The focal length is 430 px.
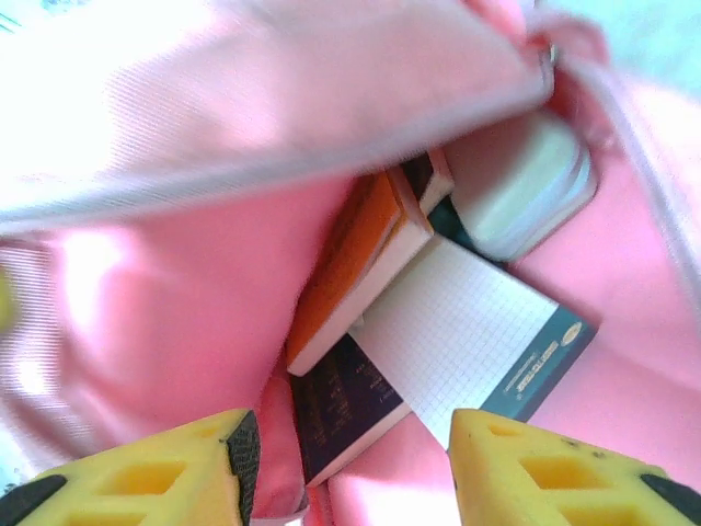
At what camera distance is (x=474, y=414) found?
8.5 cm

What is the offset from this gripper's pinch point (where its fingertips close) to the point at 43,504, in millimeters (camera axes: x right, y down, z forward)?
(-42, -3, -36)

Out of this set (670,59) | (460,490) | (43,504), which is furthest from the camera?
(670,59)

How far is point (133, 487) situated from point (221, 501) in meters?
0.015

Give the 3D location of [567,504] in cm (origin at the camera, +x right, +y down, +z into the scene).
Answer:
(2.9, 3.2, 5.8)

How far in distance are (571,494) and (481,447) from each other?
0.017 metres

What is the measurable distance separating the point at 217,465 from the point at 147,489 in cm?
1.4

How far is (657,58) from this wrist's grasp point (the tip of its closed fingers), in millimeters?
318

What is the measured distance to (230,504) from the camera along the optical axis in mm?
76

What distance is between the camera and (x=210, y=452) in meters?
0.071

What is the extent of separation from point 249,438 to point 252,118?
0.317 ft

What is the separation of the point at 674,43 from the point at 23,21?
2.885ft

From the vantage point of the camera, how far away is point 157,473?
0.072m

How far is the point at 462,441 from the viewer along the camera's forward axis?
84 millimetres

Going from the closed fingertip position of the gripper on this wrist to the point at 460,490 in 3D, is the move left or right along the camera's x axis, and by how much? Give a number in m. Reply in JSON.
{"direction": "right", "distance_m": 0.022}

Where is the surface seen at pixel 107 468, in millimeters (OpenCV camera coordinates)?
(-38, 31, 66)

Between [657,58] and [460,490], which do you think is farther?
[657,58]

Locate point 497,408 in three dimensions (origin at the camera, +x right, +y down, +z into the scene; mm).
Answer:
(72, 68, 209)

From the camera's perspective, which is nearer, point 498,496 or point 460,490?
point 498,496

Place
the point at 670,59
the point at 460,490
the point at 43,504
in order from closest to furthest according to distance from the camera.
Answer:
1. the point at 43,504
2. the point at 460,490
3. the point at 670,59

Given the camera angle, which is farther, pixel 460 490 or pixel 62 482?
pixel 460 490

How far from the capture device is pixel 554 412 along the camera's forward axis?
0.714 feet

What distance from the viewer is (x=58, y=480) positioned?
0.063 m

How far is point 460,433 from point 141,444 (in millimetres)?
59

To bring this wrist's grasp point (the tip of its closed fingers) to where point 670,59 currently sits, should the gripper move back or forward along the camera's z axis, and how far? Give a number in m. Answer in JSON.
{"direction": "forward", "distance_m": 0.173}

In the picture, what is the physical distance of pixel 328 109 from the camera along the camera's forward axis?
148 mm

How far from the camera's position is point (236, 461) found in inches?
3.10
